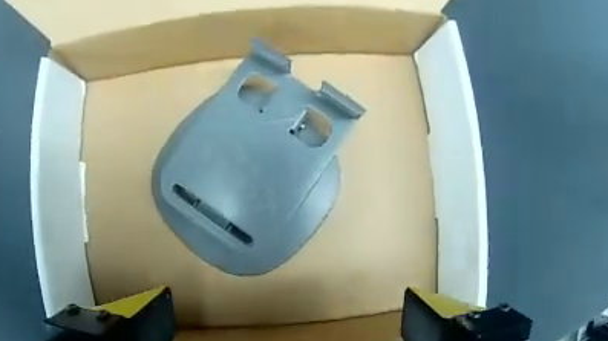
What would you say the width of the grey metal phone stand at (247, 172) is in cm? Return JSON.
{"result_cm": 8.5}
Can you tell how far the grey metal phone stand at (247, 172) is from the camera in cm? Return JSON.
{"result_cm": 14.6}
